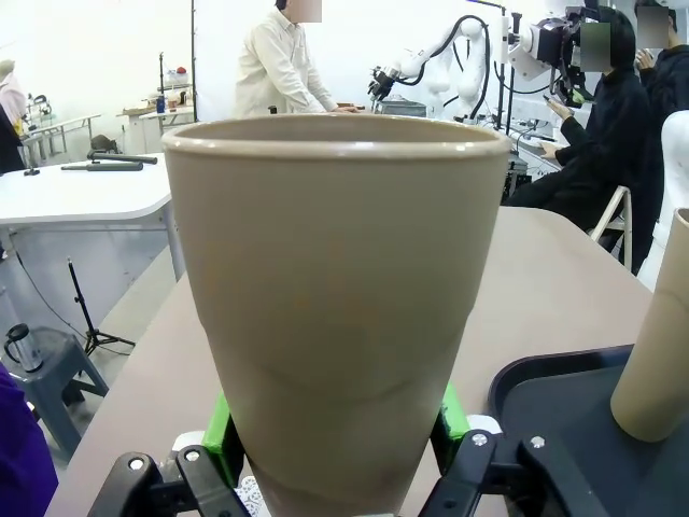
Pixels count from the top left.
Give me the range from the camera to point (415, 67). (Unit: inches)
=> 69.4 in or so.
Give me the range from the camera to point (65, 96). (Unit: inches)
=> 141.9 in or so.
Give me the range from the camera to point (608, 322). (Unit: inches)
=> 13.6 in or so.
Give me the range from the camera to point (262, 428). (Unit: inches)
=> 3.3 in or so.
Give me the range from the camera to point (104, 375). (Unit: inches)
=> 56.0 in or so.
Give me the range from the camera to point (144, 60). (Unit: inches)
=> 134.5 in or so.
